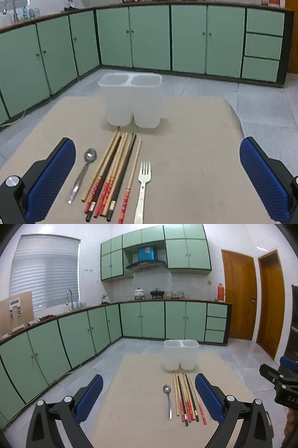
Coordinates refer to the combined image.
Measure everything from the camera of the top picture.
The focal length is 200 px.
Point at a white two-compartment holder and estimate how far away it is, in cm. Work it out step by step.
Pixel: (131, 100)
Opposite edges: (103, 99), (162, 100)
Size in the image = √((162 - 103)² + (100 - 99)²) = 59 px
Physical size ≈ 14.9 cm
Depth = focal length × physical size / size in the image = 200 × 14.9 / 59 = 50.5 cm
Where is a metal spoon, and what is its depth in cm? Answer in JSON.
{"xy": [83, 174], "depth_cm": 36.3}
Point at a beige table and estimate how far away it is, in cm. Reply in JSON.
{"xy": [189, 213], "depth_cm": 28.1}
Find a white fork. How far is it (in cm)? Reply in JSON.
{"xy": [141, 193], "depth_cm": 32.2}
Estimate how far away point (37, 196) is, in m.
0.065
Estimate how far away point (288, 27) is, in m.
1.488
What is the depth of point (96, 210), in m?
0.280
